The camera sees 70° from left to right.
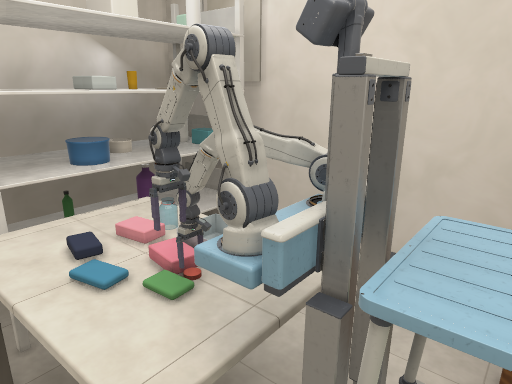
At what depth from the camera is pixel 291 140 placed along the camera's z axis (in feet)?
3.430

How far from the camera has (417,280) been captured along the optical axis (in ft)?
2.081

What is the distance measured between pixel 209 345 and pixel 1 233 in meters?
1.489

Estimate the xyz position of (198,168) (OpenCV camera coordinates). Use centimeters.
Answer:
(-18.9, -7.7, 120.4)

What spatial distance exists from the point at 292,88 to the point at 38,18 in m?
1.865

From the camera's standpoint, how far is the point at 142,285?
4.258 ft

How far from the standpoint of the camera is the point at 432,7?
2333 mm

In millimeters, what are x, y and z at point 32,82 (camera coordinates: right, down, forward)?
(-1862, -912, 3045)

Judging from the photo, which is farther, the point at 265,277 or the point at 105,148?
the point at 105,148

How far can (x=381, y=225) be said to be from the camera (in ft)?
2.888

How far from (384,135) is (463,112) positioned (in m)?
1.880

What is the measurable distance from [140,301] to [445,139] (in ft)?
7.169

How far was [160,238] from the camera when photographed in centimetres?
169.6

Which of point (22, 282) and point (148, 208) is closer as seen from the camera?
point (22, 282)

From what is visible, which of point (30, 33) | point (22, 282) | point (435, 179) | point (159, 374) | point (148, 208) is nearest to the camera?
point (159, 374)

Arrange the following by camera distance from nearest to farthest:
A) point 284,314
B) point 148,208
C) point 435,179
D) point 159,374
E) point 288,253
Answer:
point 288,253
point 159,374
point 284,314
point 148,208
point 435,179

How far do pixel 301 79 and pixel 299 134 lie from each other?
1.494ft

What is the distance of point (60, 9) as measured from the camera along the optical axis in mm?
1918

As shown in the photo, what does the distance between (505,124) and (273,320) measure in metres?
2.002

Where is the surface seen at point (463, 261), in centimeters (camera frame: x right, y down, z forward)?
(39.7, 13.3, 70.0)

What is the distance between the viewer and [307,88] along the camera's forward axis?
3022 mm

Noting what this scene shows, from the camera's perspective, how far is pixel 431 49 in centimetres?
238.7

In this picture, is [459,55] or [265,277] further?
[459,55]
